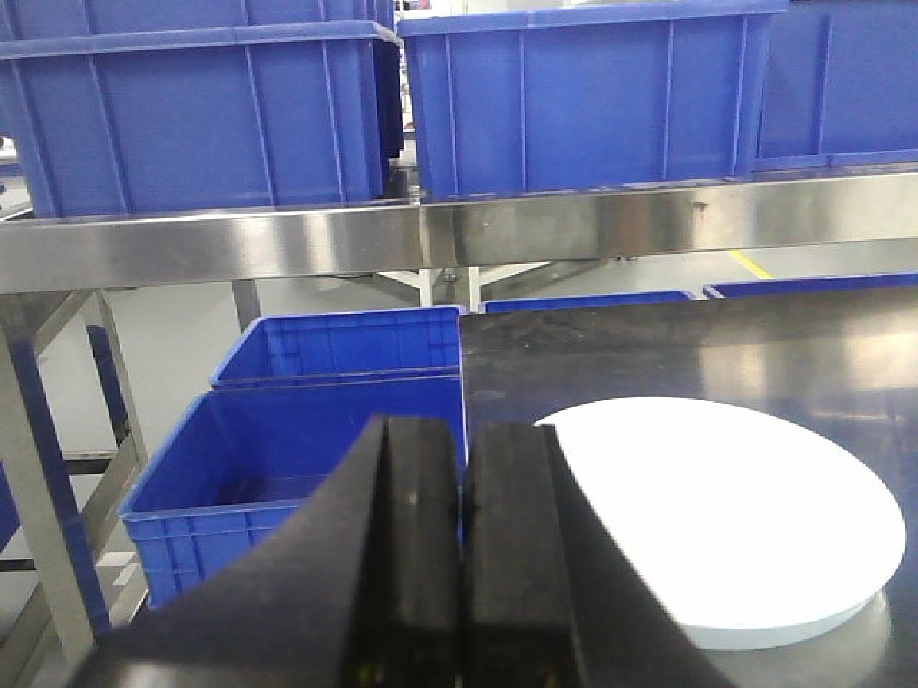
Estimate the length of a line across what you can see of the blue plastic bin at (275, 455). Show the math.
Real size ≈ 48.5 cm
Edges: (126, 526), (442, 377)
Size in pixels = √((442 − 126)² + (526 − 377)²) = 349 px
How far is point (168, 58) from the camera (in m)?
0.628
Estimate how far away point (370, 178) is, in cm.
66.9
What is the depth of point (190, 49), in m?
0.624
